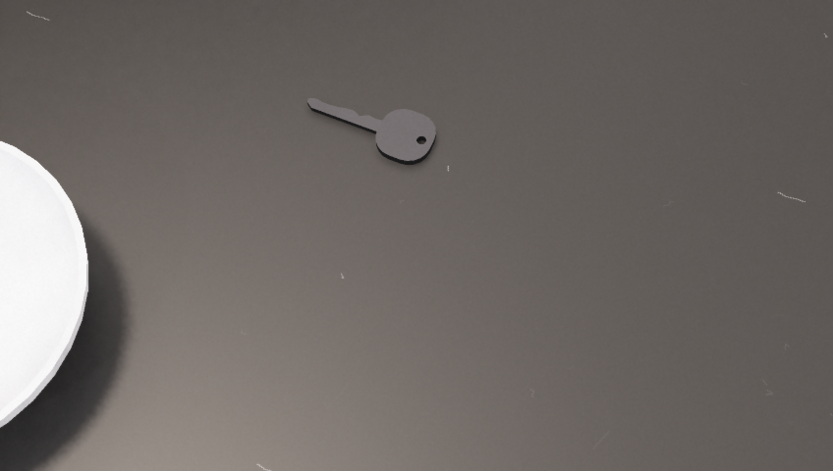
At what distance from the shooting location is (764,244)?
0.532 m

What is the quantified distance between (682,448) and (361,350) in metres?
0.126

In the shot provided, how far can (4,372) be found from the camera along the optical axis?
0.509m

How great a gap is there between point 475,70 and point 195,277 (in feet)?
0.489

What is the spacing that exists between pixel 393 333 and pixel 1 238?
16.1 centimetres

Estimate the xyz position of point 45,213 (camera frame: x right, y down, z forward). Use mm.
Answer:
(-145, -9, 520)

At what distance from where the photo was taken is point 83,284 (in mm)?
488

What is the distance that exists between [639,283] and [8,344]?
9.72 inches

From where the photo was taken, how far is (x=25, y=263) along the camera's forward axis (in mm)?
527

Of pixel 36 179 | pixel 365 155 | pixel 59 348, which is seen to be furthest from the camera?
pixel 365 155

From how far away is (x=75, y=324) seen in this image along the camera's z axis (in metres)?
0.481

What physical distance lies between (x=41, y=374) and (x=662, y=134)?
0.872ft

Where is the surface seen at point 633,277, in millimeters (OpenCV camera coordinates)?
(86, 16, 527)

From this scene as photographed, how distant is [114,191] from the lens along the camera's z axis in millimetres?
548

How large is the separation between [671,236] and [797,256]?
0.050 m

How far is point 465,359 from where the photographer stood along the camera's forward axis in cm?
51.2

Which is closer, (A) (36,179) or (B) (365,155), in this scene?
(A) (36,179)

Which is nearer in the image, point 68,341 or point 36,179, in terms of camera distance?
point 68,341

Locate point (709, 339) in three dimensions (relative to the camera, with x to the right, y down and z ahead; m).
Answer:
(0.113, 0.040, 0.515)

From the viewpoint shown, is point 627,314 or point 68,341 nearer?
point 68,341

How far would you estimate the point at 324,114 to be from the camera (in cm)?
56.1

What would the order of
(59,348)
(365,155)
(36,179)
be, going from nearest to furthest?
(59,348) < (36,179) < (365,155)

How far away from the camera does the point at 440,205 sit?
0.542 m
